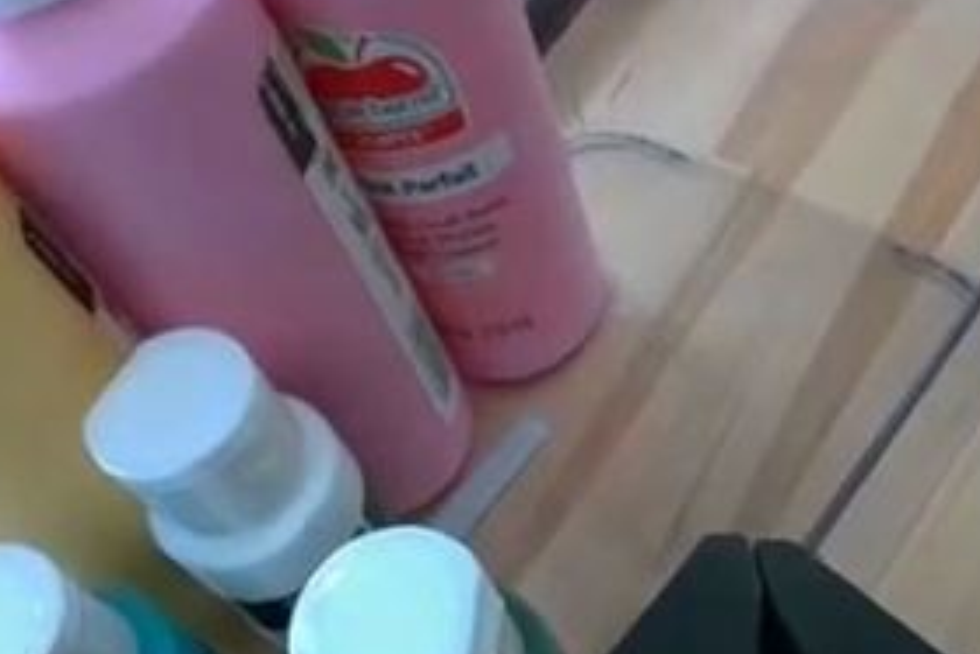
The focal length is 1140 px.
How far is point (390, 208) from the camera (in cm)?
23.4
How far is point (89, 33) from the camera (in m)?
0.162
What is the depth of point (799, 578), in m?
0.094
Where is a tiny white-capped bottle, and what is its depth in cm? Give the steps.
Location: (232, 459)
Edges: (163, 543), (289, 397)
Size in the image = sqrt((289 - 163)**2 + (543 - 397)**2) = 193 px
Real size ~ 3.2 cm
Depth = focal length * real size / size in the image = 1140 * 3.2 / 193 = 18.9 cm
